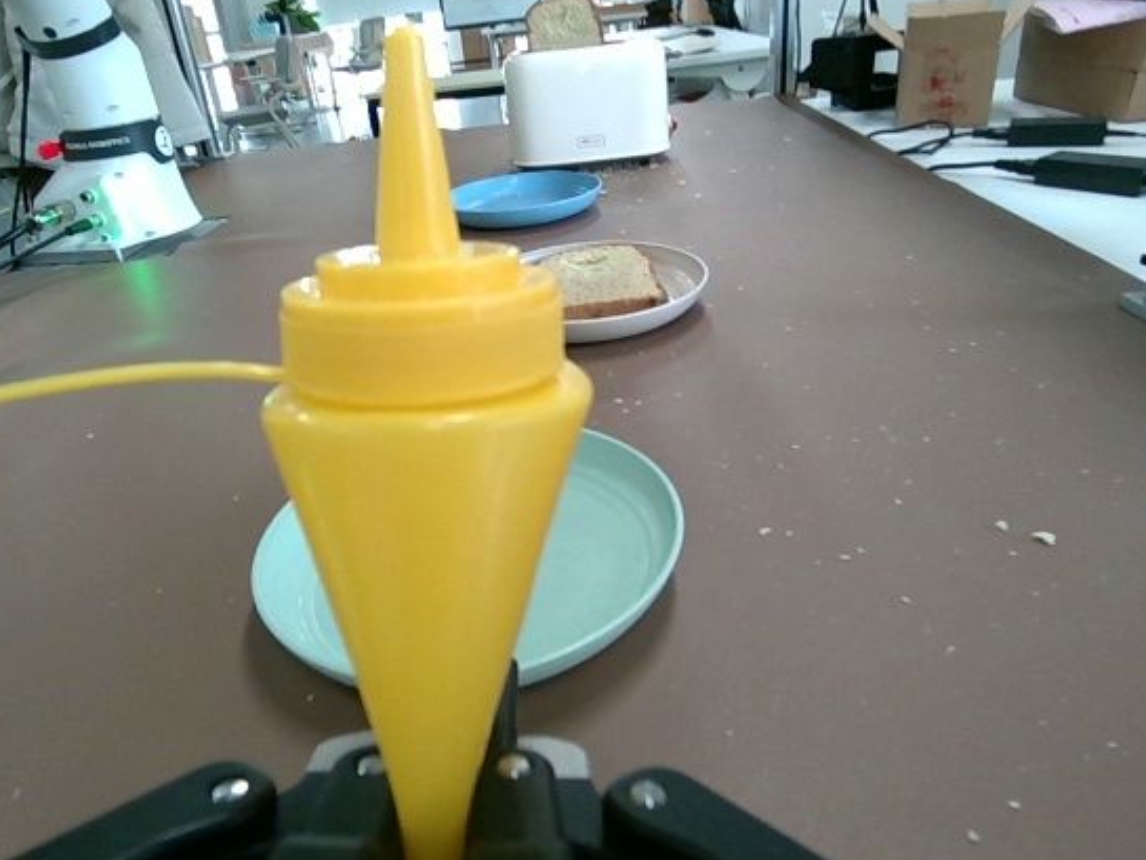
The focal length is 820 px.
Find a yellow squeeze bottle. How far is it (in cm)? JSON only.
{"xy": [425, 413], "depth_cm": 9.6}
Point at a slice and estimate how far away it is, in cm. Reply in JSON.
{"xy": [608, 280], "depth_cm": 67.1}
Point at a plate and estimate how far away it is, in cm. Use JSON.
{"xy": [617, 528], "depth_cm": 39.4}
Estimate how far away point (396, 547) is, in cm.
9.9
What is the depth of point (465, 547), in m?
0.100
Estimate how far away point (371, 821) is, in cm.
10.6
